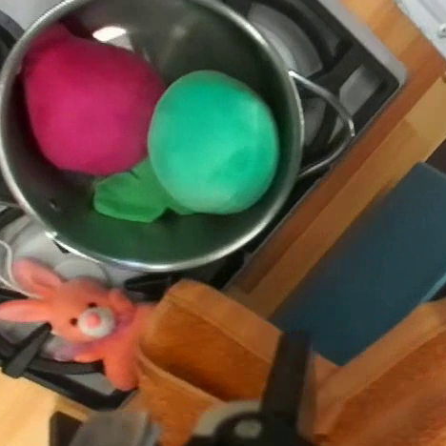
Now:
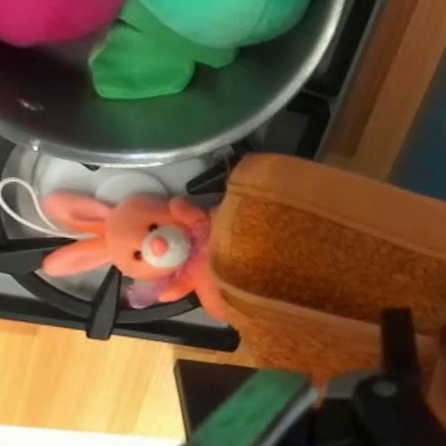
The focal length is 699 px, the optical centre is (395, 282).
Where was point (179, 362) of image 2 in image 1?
[56, 413]
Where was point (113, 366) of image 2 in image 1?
[3, 402]
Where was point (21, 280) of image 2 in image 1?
out of view
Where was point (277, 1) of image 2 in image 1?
[238, 199]
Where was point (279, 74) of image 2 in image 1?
[225, 235]
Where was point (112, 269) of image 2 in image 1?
[45, 326]
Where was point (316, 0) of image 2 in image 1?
[262, 202]
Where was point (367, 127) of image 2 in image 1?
[267, 278]
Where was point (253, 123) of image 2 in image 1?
[197, 261]
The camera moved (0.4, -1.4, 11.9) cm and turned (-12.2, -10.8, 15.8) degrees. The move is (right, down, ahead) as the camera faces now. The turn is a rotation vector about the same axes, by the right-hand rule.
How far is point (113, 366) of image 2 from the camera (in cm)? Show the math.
Match in image 1: (3, 402)
Lens distortion: small
Corrected for the turn = (3, 402) rotated by (12.2, 10.8, -15.8) degrees = (190, 325)
Disparity in x = 190 - 113 = 77 px
Pixels from centre = 190 - 395 = -205 px
Depth = (focal length × move right - pixels from centre × move ahead) / disparity = (699 × 0.4 - (-205) × 11.9) / 77 = (279.6 - (-2439.5)) / 77 = 2719.1 / 77 = 35.3 cm
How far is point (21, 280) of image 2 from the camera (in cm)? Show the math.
Match in image 1: out of view, so can't triangulate
Depth ≈ 29.7 cm
